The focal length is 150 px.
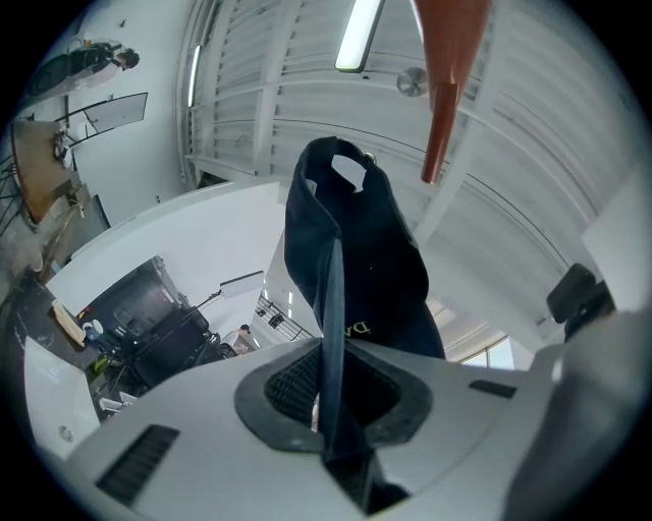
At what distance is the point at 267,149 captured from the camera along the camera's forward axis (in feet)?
5.05

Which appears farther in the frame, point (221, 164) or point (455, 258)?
point (221, 164)

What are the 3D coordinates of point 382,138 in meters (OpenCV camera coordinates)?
(0.432, -0.995, 1.011)

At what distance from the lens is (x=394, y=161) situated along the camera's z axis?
1062 mm

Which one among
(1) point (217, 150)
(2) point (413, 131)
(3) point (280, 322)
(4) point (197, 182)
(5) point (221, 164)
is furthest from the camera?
(3) point (280, 322)

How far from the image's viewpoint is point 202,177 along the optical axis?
2.47 meters

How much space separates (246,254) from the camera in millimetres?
1945

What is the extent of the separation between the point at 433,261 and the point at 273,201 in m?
1.69

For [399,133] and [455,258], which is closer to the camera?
[399,133]

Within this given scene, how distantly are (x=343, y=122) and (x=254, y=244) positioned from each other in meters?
1.77

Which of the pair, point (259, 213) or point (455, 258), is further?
point (259, 213)

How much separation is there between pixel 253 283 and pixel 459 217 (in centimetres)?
190.5

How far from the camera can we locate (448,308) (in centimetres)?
391.6

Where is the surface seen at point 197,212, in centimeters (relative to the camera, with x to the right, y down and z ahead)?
(-100.1, -37.9, 93.1)

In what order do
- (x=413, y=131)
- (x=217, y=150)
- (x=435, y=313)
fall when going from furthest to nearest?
(x=435, y=313)
(x=217, y=150)
(x=413, y=131)

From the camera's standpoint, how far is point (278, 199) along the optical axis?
1.62 meters

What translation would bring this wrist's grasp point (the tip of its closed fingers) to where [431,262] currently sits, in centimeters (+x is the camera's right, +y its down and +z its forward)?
(77.9, -5.1, 94.6)

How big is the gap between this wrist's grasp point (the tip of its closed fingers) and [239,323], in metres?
4.33

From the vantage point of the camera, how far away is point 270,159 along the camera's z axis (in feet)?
5.43

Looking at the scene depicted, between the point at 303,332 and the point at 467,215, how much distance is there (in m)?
6.95

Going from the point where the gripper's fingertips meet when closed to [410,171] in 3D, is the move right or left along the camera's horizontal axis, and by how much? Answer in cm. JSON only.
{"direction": "right", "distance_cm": 63.9}

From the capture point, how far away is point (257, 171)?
1.60 metres

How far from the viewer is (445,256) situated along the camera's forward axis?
109.6 centimetres

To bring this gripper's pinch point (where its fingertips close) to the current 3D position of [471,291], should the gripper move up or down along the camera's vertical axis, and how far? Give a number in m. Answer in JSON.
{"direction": "down", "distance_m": 0.185}

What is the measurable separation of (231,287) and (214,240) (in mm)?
502

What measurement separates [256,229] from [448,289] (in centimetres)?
209.4

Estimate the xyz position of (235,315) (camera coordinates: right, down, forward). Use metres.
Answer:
(-2.099, 1.228, 3.064)
